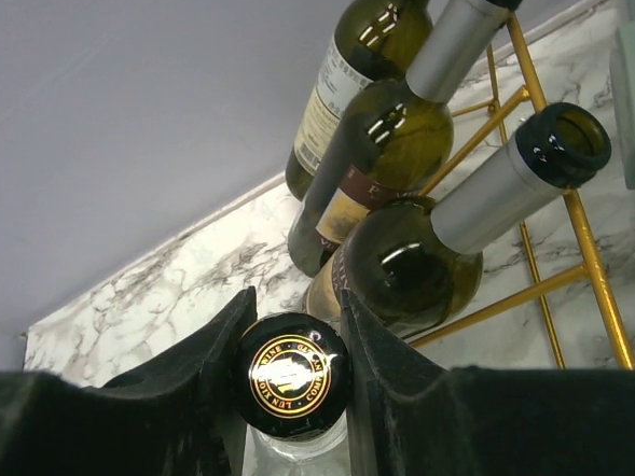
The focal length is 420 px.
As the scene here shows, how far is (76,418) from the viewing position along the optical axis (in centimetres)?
4.3

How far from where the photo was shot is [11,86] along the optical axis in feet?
1.225

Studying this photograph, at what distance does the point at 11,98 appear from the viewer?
381 millimetres

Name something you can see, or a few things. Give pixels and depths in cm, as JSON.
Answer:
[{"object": "racked bottles", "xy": [401, 266], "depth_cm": 20.9}]

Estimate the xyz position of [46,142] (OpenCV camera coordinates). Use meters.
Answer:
(-0.273, -0.096, 0.424)

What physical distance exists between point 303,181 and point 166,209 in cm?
21.9

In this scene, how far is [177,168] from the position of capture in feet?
1.618

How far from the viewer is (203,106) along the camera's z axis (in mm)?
437

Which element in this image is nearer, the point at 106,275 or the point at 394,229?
the point at 394,229

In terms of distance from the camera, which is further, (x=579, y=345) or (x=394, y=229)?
(x=579, y=345)

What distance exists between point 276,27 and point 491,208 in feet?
1.017

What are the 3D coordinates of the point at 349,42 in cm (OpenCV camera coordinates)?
(2.3, -13.7, 29.8)

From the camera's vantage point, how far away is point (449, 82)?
0.221m

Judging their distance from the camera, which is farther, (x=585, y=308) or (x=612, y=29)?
(x=612, y=29)

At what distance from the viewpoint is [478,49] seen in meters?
0.205

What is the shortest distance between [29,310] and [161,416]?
2.357 ft

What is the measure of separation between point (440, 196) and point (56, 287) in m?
0.547

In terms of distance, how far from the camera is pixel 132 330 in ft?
1.773
